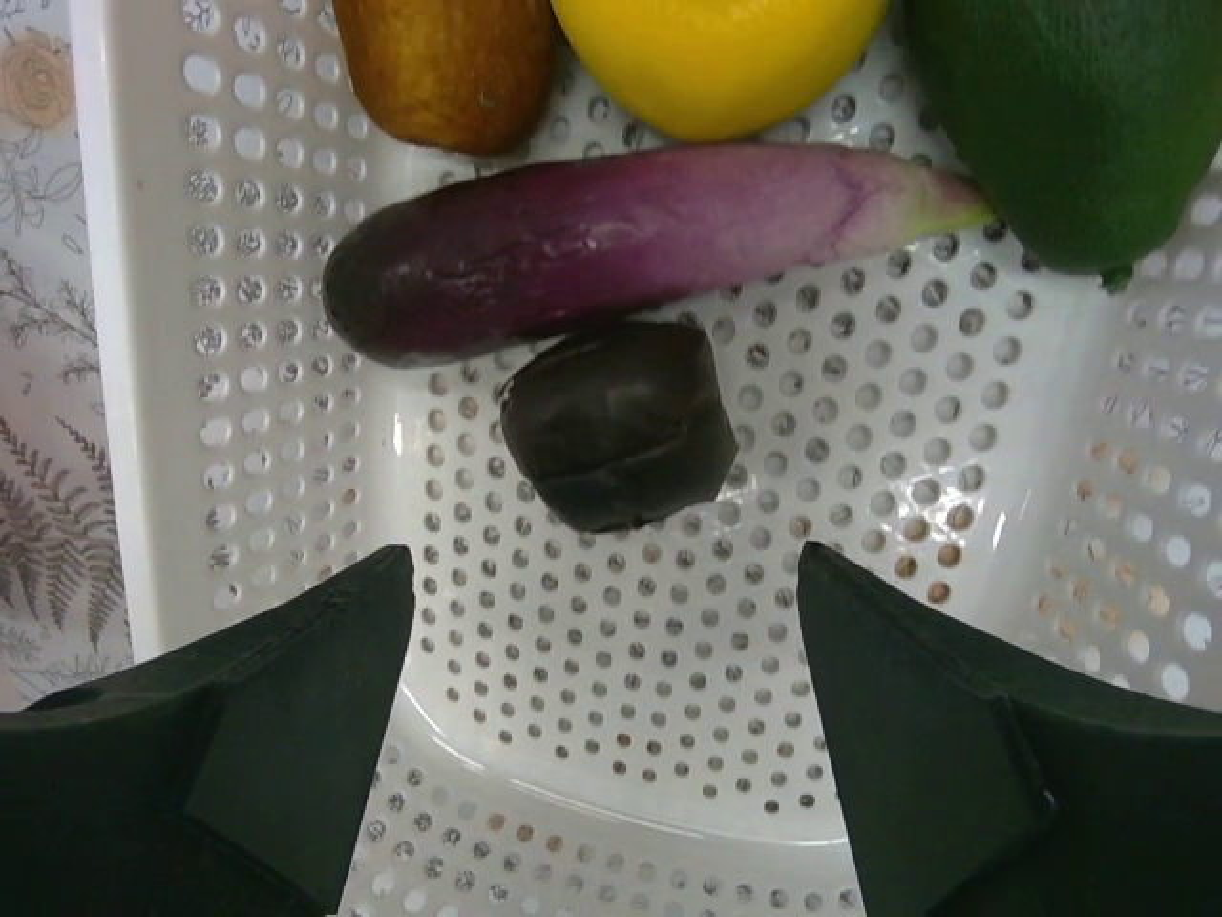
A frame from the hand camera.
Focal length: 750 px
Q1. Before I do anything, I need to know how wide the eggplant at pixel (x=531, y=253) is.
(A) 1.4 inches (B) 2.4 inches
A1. A

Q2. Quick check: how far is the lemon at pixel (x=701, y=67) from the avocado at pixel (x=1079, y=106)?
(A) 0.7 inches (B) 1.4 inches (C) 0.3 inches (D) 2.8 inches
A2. D

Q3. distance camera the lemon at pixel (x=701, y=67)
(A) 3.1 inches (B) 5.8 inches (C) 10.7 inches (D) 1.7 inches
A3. B

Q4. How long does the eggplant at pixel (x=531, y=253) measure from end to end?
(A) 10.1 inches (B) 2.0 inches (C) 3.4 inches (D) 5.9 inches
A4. D

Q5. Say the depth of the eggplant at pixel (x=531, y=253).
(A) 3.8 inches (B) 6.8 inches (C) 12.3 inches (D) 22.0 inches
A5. B

